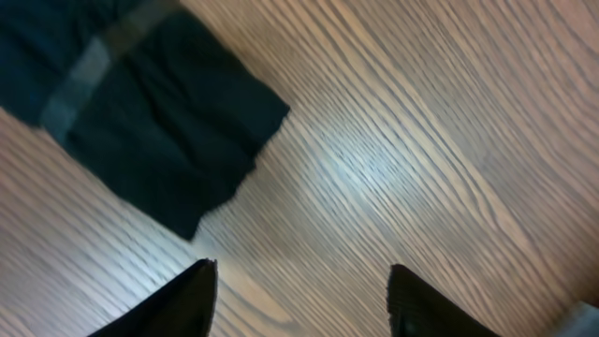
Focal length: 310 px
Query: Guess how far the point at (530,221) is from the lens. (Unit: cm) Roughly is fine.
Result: approx. 22 centimeters
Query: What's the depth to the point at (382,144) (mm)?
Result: approx. 200 millimeters
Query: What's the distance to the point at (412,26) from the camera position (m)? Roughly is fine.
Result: approx. 0.19 meters
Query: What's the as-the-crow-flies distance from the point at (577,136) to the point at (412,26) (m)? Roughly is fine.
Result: approx. 0.14 meters
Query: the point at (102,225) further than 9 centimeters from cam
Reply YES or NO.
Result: YES
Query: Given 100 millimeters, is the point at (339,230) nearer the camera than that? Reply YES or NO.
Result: NO
